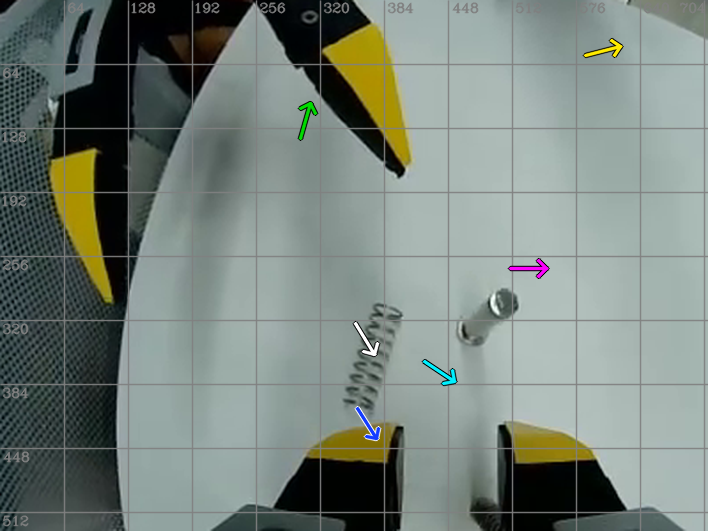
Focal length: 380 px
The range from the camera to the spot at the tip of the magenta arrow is 19.1 cm.
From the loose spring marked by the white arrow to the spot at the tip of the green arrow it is 17.5 cm.
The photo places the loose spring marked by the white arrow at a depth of 17.9 cm.
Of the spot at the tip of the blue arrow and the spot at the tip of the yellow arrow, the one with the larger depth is the spot at the tip of the yellow arrow.
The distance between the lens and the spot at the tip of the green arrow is 24.7 cm.
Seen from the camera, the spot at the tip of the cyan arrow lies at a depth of 17.3 cm.
